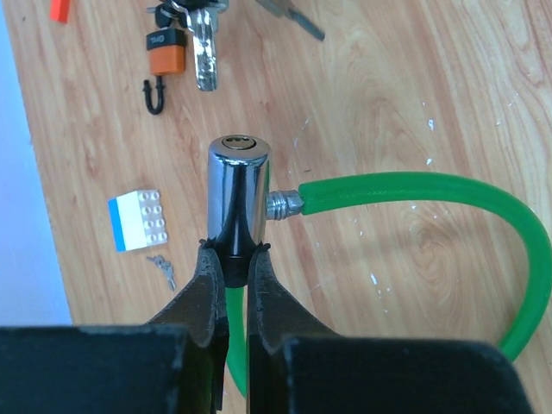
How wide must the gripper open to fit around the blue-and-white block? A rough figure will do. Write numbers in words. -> Six centimetres.
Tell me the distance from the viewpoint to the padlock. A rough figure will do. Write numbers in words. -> Thirty-eight centimetres.
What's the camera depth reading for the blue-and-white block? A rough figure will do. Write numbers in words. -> Forty-two centimetres.
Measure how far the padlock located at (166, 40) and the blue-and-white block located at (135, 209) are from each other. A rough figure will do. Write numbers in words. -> Eighteen centimetres.
